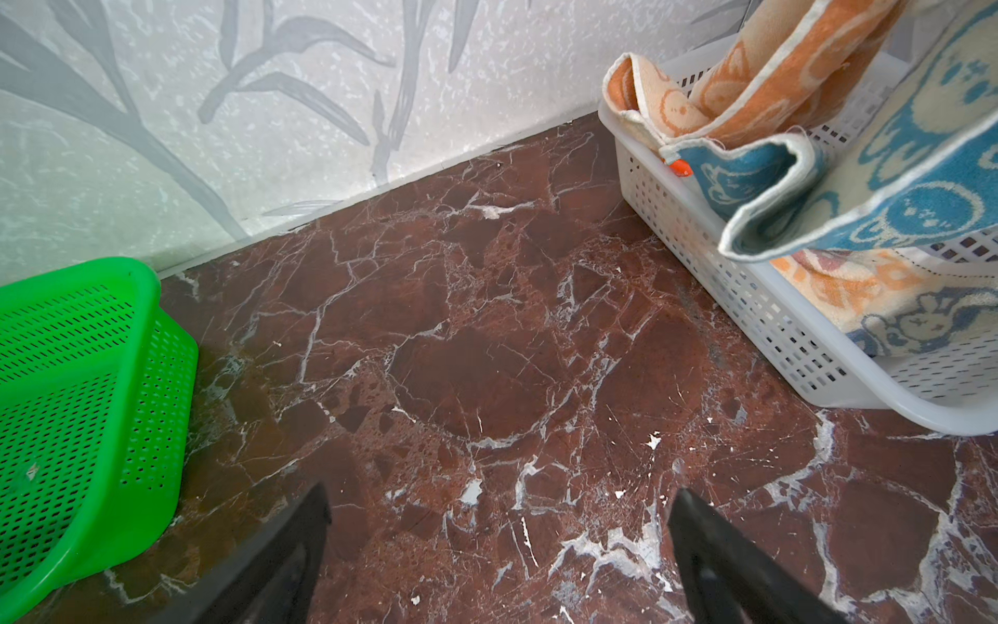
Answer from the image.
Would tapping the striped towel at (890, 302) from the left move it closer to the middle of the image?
no
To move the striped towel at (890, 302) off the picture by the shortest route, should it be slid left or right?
right
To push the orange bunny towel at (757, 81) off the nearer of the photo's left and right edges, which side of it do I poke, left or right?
left
